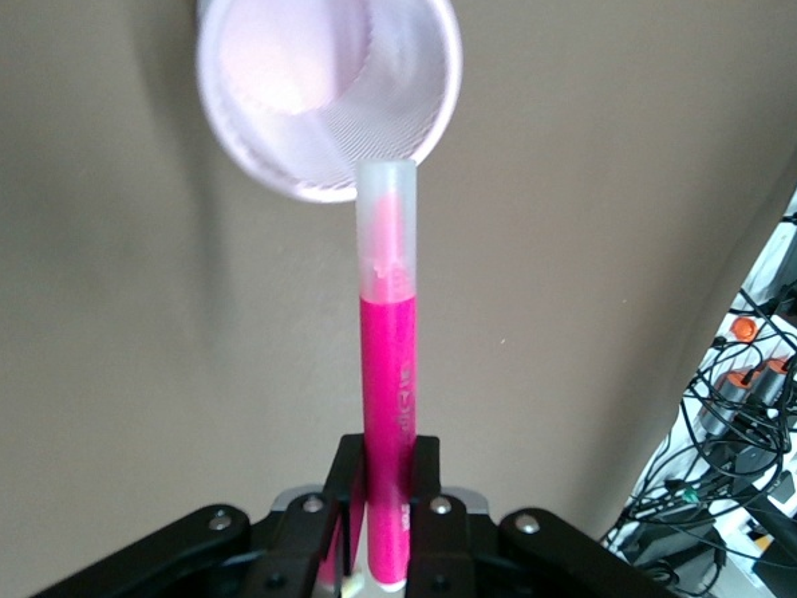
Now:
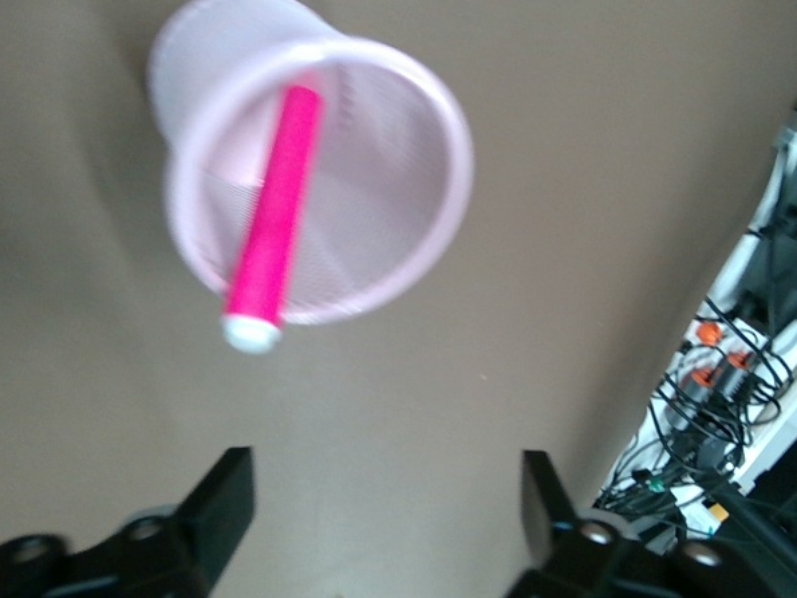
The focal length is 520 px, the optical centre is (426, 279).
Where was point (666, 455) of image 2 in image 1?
[701, 464]
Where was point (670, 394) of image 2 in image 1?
[704, 394]
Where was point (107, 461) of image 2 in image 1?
[144, 375]
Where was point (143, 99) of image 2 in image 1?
[192, 24]
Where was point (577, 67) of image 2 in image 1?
[592, 25]
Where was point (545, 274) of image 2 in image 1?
[564, 238]
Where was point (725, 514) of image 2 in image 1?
[769, 539]
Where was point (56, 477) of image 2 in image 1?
[100, 383]
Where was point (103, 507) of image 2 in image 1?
[138, 421]
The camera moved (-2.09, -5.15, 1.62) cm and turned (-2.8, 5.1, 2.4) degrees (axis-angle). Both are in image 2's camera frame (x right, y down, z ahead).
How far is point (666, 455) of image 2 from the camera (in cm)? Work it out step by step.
In image 1: (701, 464)
Lens distortion: small
Without the rotation = (701, 464) rotated by (2.8, -5.1, -2.4) degrees = (647, 419)
Disparity in y = 419 - 455 = -36 px
Pixels from centre = 419 - 279 = 140 px
Depth = (focal length * move down - pixels from centre * move ahead) / disparity = (520 * (-5.15) - 140 * 1.62) / (-36) = (-2678 - 226.8) / (-36) = -2904.8 / (-36) = 80.7 cm
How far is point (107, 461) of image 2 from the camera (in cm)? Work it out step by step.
In image 1: (144, 375)
Lens distortion: small
Without the rotation = (144, 375) rotated by (2.8, -5.1, -2.4) degrees = (88, 367)
Disparity in y = 367 - 461 = -94 px
Pixels from centre = 367 - 279 = 88 px
Depth = (focal length * move down - pixels from centre * move ahead) / disparity = (520 * (-5.15) - 88 * 1.62) / (-94) = (-2678 - 142.56) / (-94) = -2820.56 / (-94) = 30.0 cm
